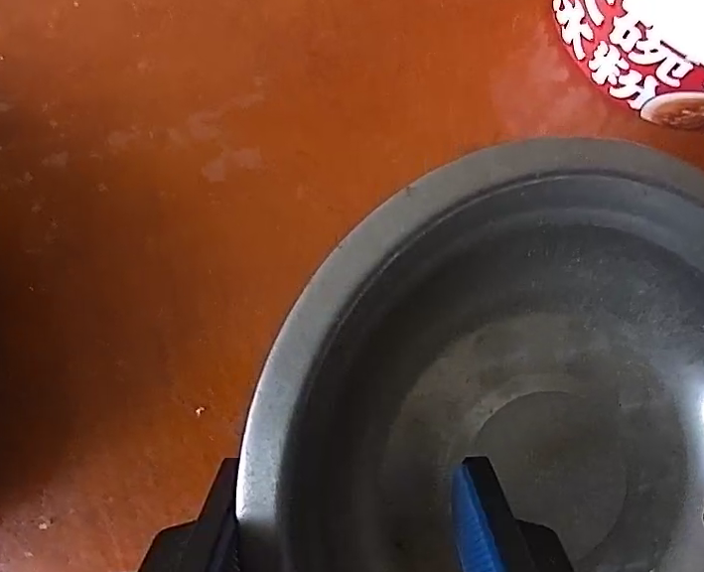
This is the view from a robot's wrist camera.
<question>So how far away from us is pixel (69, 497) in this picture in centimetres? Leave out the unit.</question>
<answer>13.5</answer>
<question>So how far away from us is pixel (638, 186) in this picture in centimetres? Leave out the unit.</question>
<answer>11.7</answer>
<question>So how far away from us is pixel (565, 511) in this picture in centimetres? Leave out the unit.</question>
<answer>14.1</answer>
